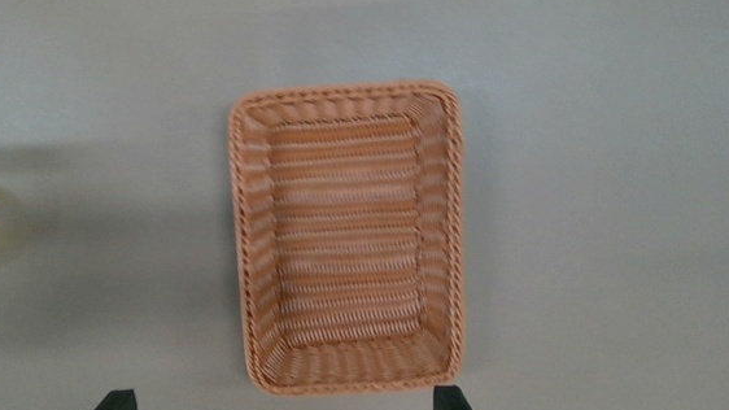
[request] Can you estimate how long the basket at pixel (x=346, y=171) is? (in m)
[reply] 0.338m
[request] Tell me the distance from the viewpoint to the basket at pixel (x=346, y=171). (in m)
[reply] 0.587m
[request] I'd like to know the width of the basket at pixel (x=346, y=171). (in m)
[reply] 0.241m
